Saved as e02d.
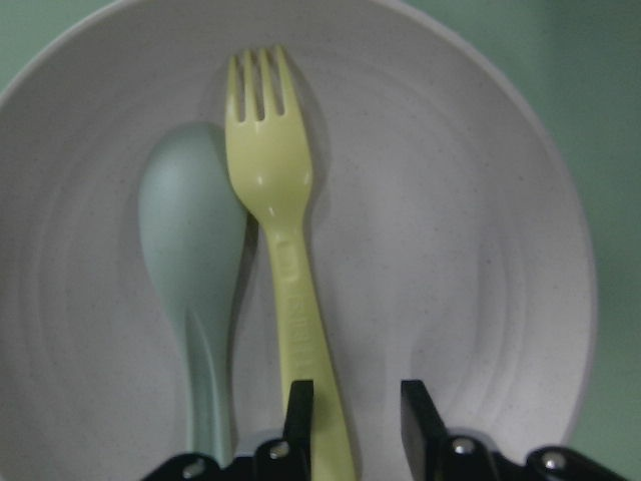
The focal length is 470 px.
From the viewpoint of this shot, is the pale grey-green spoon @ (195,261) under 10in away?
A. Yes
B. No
A. Yes

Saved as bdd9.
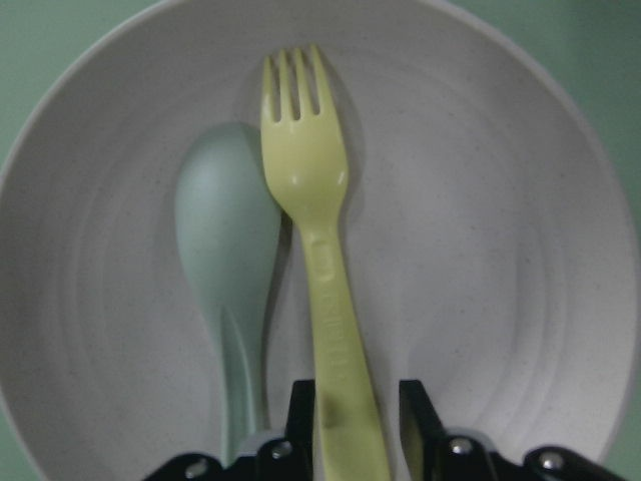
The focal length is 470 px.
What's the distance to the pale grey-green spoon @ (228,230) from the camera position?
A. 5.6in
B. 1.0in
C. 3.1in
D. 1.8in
A. 5.6in

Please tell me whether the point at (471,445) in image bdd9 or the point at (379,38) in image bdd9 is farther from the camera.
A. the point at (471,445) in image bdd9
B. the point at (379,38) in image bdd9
B. the point at (379,38) in image bdd9

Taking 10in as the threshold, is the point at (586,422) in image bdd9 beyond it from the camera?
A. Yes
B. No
B. No

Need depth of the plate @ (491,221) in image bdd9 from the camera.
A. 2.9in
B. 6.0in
B. 6.0in

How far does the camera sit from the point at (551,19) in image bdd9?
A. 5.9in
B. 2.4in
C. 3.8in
A. 5.9in

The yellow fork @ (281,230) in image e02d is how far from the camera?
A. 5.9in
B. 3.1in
A. 5.9in

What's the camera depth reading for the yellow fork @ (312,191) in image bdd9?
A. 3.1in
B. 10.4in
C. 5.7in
C. 5.7in

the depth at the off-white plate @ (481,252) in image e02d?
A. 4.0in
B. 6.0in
B. 6.0in

